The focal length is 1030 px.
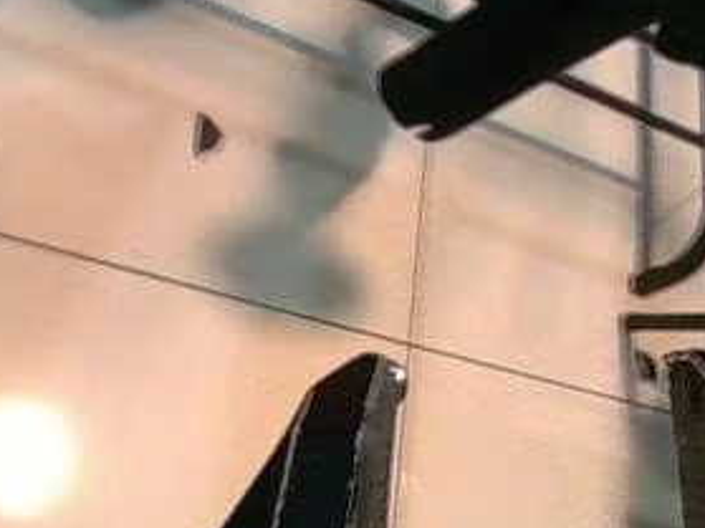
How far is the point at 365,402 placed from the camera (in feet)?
0.306

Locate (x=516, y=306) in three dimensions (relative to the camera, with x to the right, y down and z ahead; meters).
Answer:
(0.168, 0.043, 1.026)

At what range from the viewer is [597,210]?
112.4 cm

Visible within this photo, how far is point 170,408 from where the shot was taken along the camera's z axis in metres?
0.842

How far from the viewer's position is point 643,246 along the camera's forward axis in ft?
3.758

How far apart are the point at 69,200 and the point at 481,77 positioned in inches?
13.57

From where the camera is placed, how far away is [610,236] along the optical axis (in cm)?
112.2

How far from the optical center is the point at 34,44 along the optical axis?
870 mm

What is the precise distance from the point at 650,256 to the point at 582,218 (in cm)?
10.5

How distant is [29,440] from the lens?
78.6 centimetres

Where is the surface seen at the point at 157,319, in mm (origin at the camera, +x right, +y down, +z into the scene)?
(-156, 44, 857)

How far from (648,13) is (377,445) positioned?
628mm

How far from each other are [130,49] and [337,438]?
2.834ft

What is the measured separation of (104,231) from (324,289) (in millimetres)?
196

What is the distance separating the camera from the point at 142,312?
85.4 cm

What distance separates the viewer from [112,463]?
809 millimetres

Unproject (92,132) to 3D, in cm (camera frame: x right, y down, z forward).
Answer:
(-21.3, -11.0, 87.3)

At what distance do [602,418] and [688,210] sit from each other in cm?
31.1
